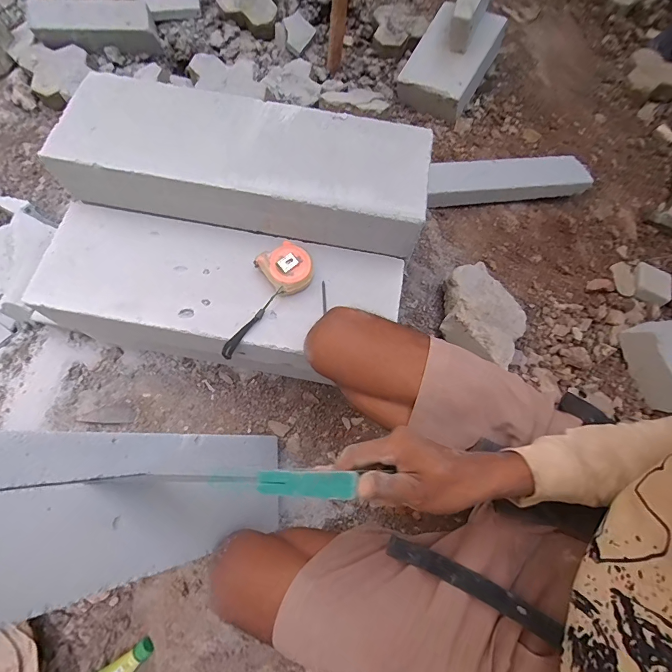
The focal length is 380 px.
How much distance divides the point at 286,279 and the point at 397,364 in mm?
237

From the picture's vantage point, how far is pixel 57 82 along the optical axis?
3.778ft

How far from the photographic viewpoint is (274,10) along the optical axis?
3.872 ft

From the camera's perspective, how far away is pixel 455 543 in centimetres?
43.0

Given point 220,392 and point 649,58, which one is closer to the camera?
point 220,392

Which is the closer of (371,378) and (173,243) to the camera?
(371,378)

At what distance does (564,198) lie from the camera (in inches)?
40.80

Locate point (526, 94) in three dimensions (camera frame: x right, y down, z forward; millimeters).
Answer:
(612, -775, 1207)

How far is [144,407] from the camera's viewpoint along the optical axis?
0.724 m

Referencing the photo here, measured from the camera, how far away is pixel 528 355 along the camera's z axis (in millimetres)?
915

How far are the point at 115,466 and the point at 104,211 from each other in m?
0.459

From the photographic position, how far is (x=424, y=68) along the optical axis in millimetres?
1043

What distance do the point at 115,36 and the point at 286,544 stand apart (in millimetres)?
1567

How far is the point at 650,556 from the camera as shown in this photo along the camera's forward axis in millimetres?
285

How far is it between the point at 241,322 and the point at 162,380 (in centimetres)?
27.3

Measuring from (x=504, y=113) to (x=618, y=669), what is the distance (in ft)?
4.515

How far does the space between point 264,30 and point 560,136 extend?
97.9 centimetres

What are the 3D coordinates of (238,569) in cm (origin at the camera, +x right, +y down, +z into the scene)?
(-11.9, 28.6, 46.0)

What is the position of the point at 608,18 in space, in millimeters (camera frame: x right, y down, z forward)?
(1005, -1174, 1386)

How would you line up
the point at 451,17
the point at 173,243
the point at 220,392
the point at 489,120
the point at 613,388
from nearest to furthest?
the point at 173,243, the point at 220,392, the point at 613,388, the point at 451,17, the point at 489,120

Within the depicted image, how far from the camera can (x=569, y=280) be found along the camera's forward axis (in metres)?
1.016

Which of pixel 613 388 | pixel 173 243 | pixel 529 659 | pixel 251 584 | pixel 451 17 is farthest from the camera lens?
pixel 451 17

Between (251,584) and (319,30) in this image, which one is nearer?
(251,584)
